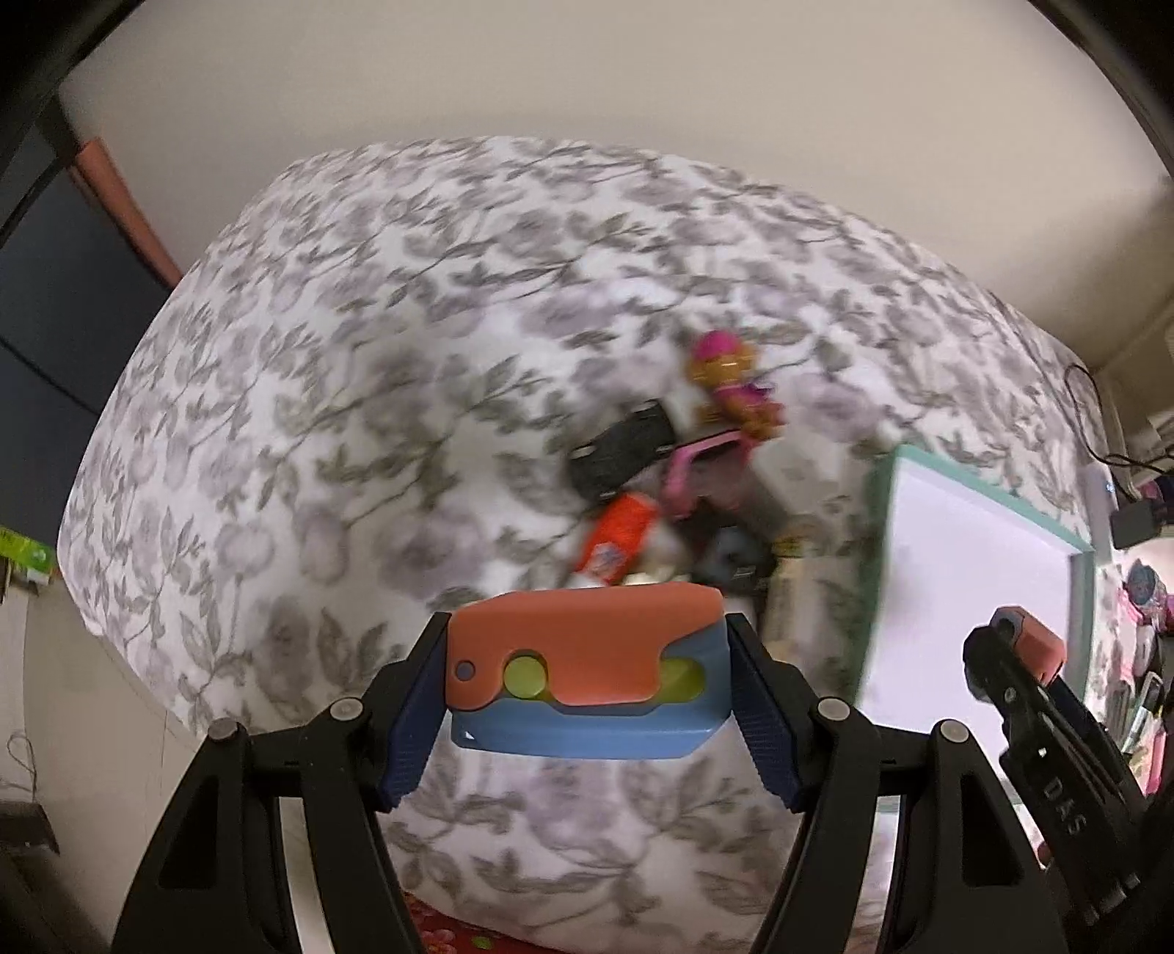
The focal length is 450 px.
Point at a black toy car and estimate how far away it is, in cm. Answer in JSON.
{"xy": [601, 465], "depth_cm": 25.4}
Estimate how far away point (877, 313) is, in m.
0.317
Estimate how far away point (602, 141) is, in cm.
40.3
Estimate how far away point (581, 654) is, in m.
0.100
